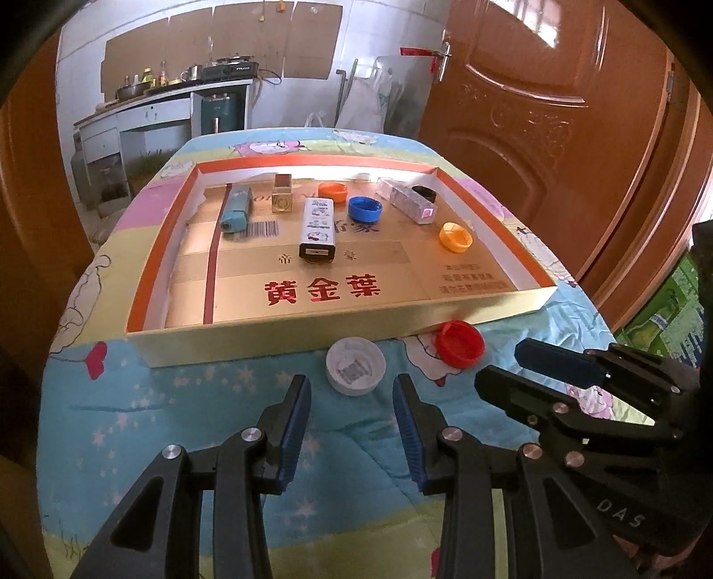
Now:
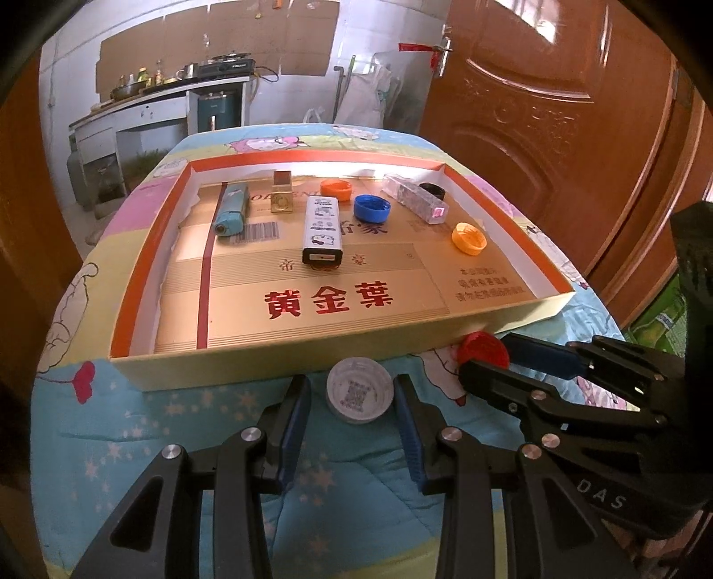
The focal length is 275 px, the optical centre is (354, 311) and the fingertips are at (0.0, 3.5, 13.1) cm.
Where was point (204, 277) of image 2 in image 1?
[210, 269]
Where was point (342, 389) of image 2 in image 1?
[331, 364]
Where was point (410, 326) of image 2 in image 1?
[395, 313]
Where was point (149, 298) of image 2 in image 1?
[160, 286]
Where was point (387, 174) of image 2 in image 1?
[381, 178]
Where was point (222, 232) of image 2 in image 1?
[227, 229]
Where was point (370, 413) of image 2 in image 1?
[360, 386]
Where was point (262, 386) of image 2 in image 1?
[260, 362]
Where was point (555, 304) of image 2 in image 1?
[535, 297]
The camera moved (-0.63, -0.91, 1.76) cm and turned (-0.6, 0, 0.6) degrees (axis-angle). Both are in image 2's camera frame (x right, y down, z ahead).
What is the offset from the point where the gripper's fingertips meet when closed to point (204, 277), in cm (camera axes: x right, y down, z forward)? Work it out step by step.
In image 1: (210, 269)
Lens distortion: too large to triangulate
Depth by eye ≈ 14.9 cm
Right of the camera ≈ -9.2 cm
Down from the camera ≈ -2.1 cm
Offset = (right, down, depth) - fingertips = (-9.2, -2.1, 14.9) - (0.0, 3.5, 13.1) = (-9.2, -5.6, 1.8) cm
If I closed now, would that point be between the fingertips? no
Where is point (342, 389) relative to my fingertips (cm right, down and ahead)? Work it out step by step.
In image 1: (331, 364)
Lens distortion: small
With the camera's turn undone = (331, 364) rotated by (0.6, 0, -0.6) degrees = (332, 361)
Disparity in y = 361 - 389 = -28 px
Pixels from centre = 361 - 311 = 50 px
Depth = (focal length * move down - pixels from centre * move ahead) / disparity = (275 * (-0.91) - 50 * 1.76) / (-28) = (-250.25 - 88) / (-28) = -338.25 / (-28) = 12.1 cm
Right of the camera = (x - centre x) * depth / focal length = (342 - 354) * 12.1 / 275 = -0.5 cm
Down from the camera = (y - centre y) * depth / focal length = (389 - 311) * 12.1 / 275 = 3.4 cm
Offset = (right, down, depth) - fingertips = (-0.5, 3.4, 12.1) - (0.0, 3.5, 13.1) = (-0.5, -0.1, -1.0) cm
If I closed now, would that point be between the fingertips? yes
